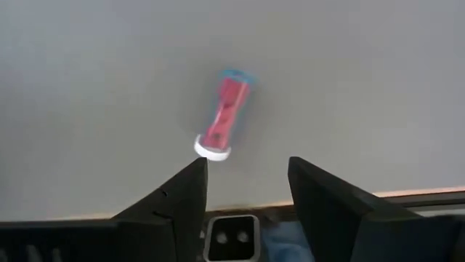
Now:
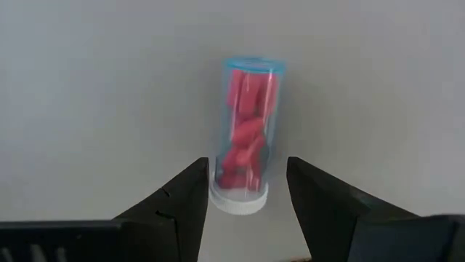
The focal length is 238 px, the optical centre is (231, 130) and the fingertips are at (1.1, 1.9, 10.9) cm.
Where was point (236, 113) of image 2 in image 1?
[222, 103]
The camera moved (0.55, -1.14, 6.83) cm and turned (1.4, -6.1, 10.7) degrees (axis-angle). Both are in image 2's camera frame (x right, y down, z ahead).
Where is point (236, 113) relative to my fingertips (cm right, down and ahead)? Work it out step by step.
Same point in image 1: (222, 103)
Lens distortion: small
Without the rotation = (222, 103) rotated by (-1.4, 6.1, -10.7) degrees = (243, 109)
Disparity in x = 243 - 236 = 7 px, too small to triangulate
Estimated depth ≈ 9.2 cm
Right of the camera = (x - centre x) * depth / focal length = (236 - 231) * 9.2 / 238 = 0.2 cm
Down from the camera = (y - centre y) * depth / focal length = (113 - 130) * 9.2 / 238 = -0.7 cm
From the fingertips = (right, down, depth) - fingertips = (0.2, -0.7, 9.2) - (1.1, 1.9, 10.9) = (-0.9, -2.6, -1.7) cm
If I closed now, would that point be between the fingertips? no
